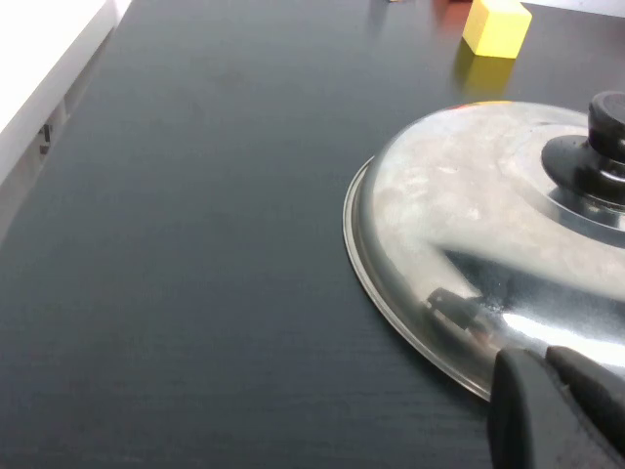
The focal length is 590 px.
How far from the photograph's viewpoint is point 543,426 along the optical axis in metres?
0.082

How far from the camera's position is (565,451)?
2.99 inches

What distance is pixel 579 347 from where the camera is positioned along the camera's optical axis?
8.76 inches

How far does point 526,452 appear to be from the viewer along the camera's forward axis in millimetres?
82

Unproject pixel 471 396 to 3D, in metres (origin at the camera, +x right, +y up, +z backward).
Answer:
(0.063, -0.059, -0.229)

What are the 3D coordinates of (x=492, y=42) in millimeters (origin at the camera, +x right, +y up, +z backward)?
(149, 162, -482)

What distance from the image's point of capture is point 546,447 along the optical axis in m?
0.077

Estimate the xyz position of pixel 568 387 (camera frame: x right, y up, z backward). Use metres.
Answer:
(0.042, -0.023, -0.095)

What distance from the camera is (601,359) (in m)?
0.220

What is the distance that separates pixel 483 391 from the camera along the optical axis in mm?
229

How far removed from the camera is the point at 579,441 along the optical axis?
0.257 ft

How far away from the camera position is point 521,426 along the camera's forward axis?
0.089 metres
